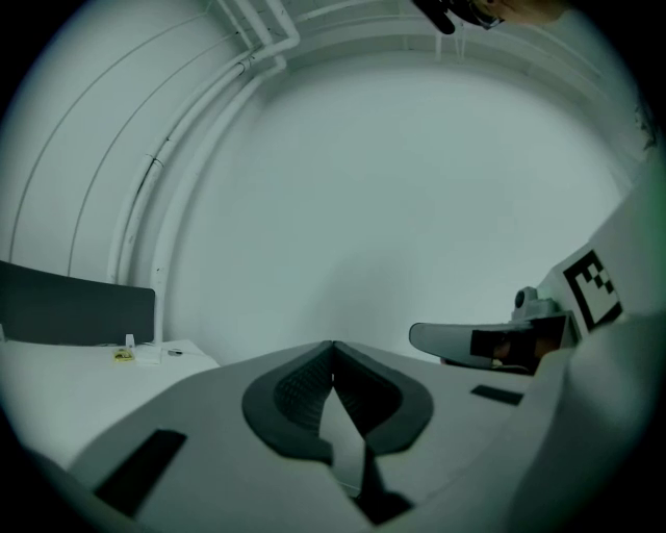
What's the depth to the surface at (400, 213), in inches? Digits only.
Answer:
19.2
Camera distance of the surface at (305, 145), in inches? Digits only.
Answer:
27.0
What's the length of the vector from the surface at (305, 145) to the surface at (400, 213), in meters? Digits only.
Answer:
0.613
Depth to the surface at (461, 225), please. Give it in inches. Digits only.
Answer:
16.5
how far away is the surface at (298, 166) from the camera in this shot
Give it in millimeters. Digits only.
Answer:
668
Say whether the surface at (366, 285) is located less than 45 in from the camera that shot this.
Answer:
yes
